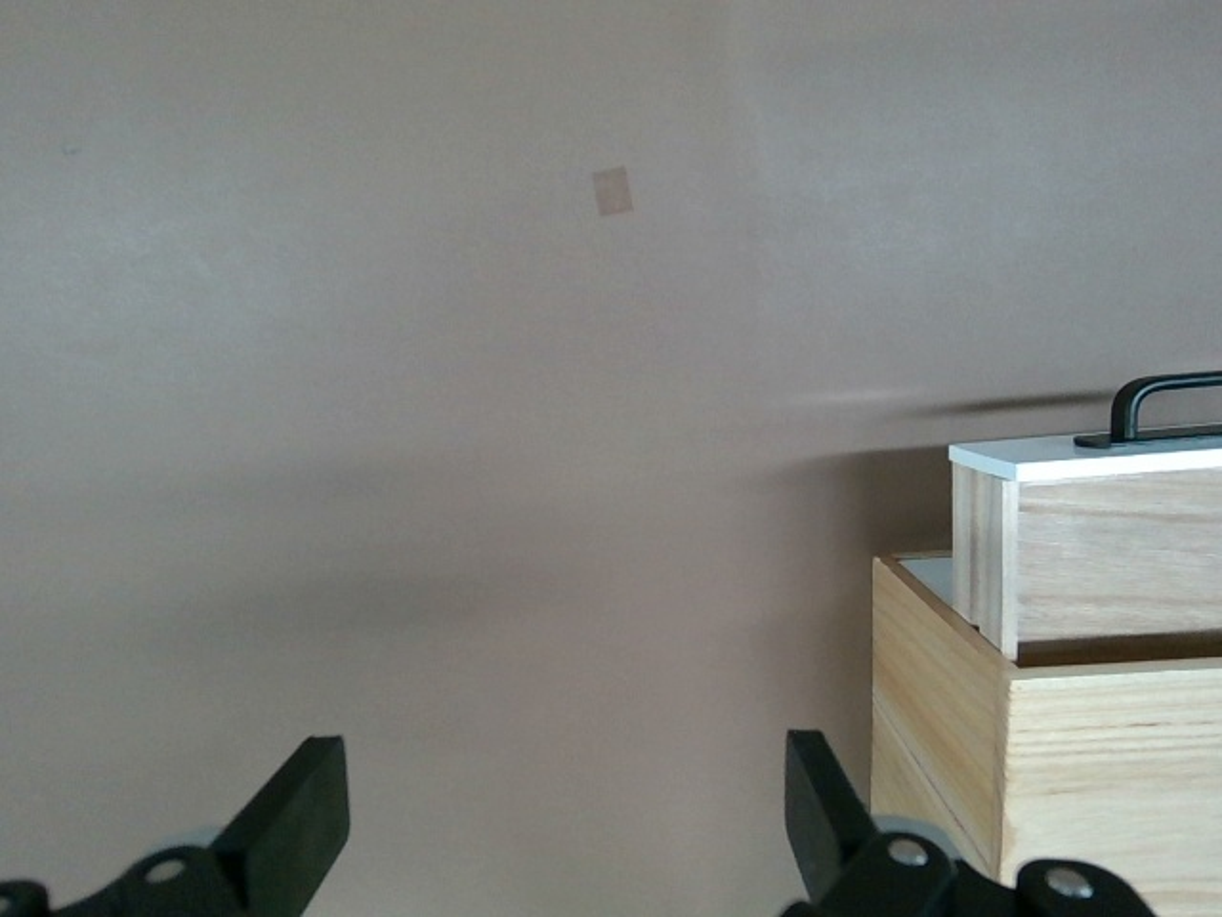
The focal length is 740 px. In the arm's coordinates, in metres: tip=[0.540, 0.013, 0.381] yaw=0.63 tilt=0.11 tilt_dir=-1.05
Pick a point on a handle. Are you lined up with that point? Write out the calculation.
Handle: pixel (1131, 396)
Where the gripper would land: (609, 446)
Gap right in the image ≈ 0.279 m
Gap up in the image ≈ 0.048 m
Image right, in the arm's axes = (cos(yaw), sin(yaw)) = (cos(0.63), sin(0.63)) = (0.808, 0.589)
Image up, in the arm's axes = (-sin(yaw), cos(yaw)) = (-0.589, 0.808)
Move = gap right × image right + gap up × image up = 0.279 × (0.808, 0.589) + 0.048 × (-0.589, 0.808) = (0.197, 0.203) m
New position = tip + move = (0.540, 0.013) + (0.197, 0.203) = (0.737, 0.216) m
Length of the move = √(0.197² + 0.203²) = 0.283 m
Lined up (within 0.02 m)? 0.283 ≥ 0.02, so no
